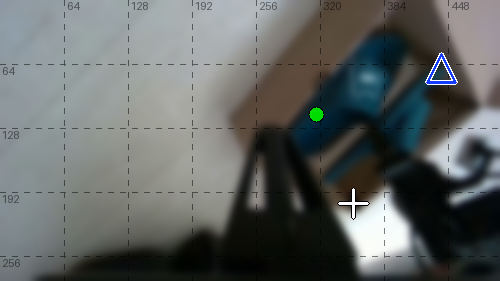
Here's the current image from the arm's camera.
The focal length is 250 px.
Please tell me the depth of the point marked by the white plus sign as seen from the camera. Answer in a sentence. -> The depth is 51.2 centimetres.
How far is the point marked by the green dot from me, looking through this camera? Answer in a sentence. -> It's roughly 43.7 centimetres from the lens.
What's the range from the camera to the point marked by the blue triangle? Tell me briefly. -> Approximately 40.0 centimetres.
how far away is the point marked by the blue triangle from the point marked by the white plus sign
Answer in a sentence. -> They're about 28.4 centimetres apart.
